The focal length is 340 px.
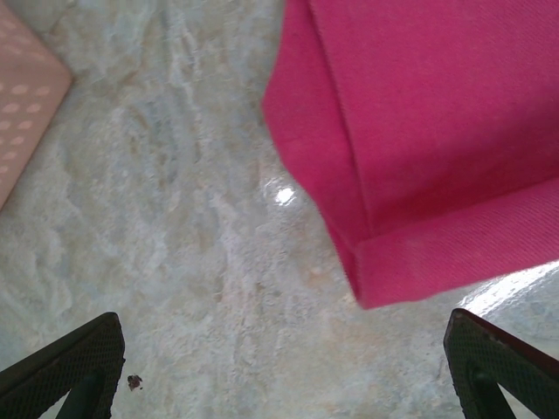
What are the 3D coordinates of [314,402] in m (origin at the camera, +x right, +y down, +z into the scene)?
(0.026, 0.140, 0.251)

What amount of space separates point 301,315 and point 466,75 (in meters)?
0.173

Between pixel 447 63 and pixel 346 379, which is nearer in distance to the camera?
pixel 447 63

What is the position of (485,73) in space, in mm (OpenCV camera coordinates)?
(100, -67, 164)

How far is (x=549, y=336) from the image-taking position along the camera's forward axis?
0.638 feet

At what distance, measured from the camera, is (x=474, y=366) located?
8.1cm

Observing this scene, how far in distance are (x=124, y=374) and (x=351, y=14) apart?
1.074 ft

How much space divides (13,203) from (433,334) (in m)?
0.344

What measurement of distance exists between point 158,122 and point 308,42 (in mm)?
113

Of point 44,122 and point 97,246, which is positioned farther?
point 97,246

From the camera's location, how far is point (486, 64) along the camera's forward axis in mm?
163

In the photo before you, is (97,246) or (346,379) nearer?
(346,379)

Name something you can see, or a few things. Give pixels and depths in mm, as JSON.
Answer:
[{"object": "basket", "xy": [22, 106], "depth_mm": 223}, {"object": "pants", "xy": [437, 131], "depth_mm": 175}]

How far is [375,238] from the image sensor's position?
0.607 feet

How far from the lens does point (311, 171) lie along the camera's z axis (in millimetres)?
204

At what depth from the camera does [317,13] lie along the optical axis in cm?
18.1

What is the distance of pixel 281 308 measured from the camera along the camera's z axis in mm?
240

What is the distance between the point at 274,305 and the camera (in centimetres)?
24.1
